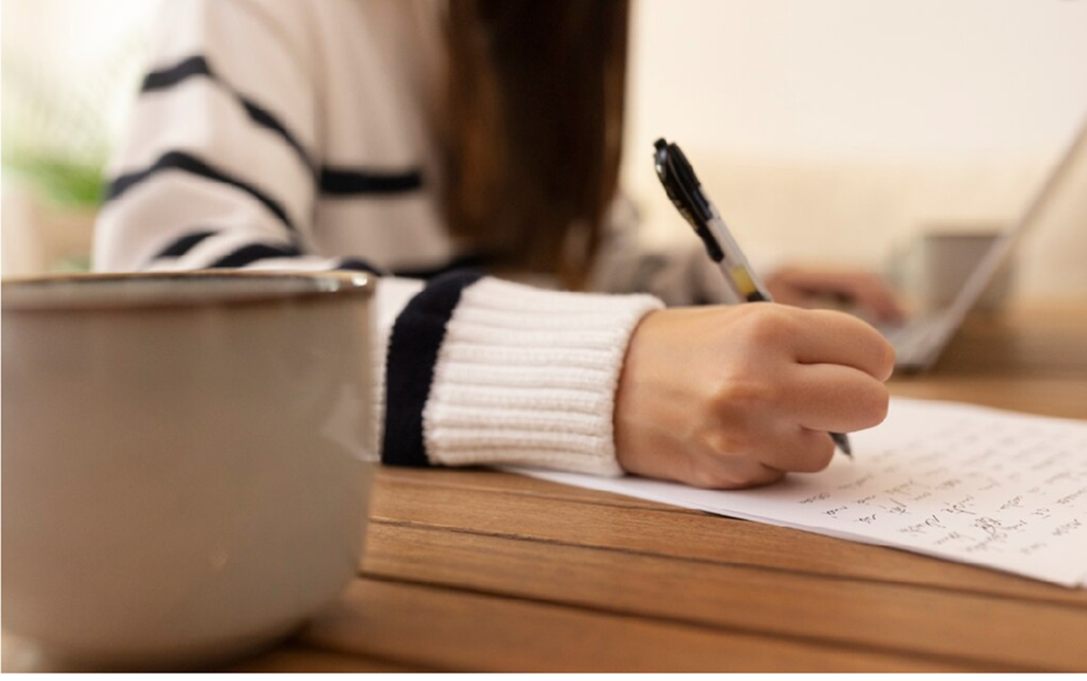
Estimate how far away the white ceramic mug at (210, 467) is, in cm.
18.9
